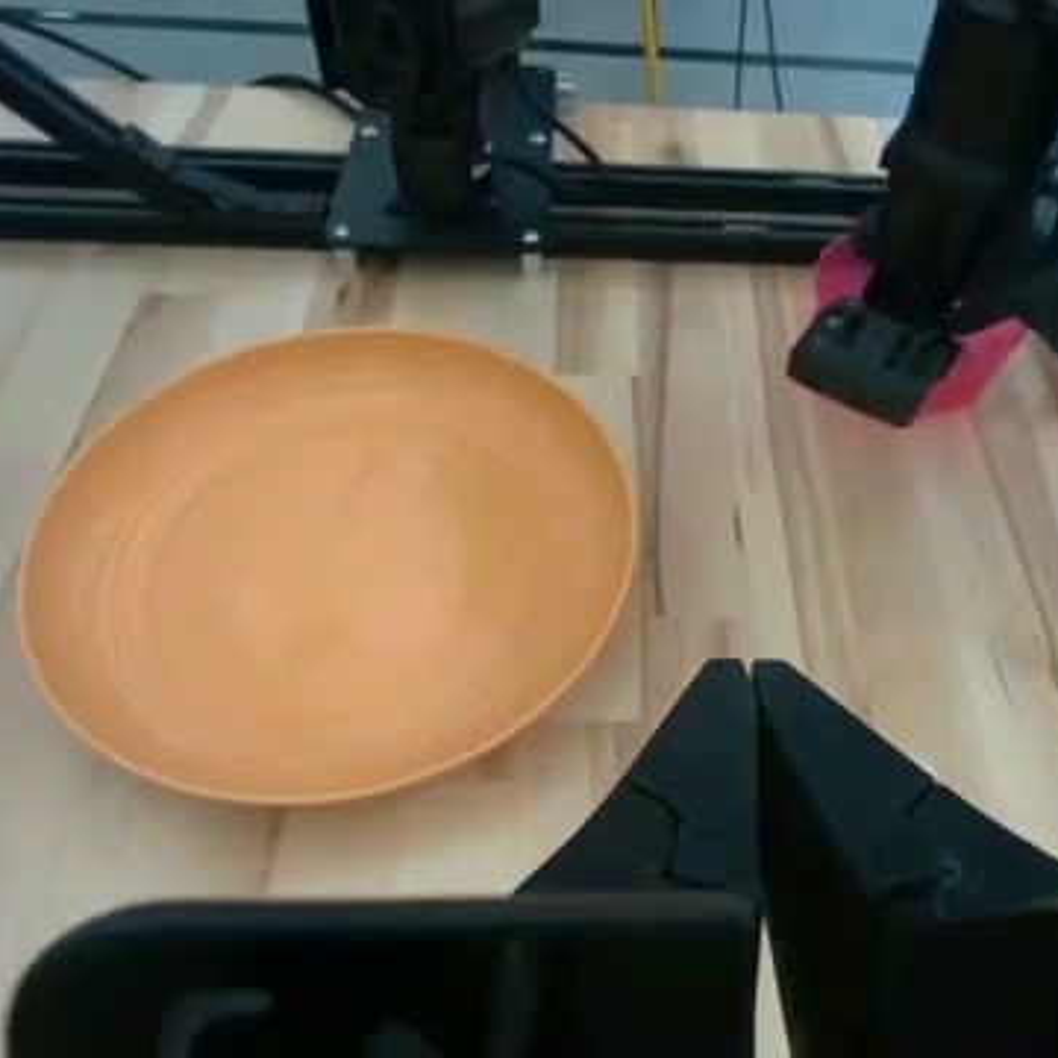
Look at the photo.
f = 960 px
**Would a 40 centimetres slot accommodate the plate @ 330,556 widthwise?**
yes

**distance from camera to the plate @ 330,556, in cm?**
about 42.2 centimetres

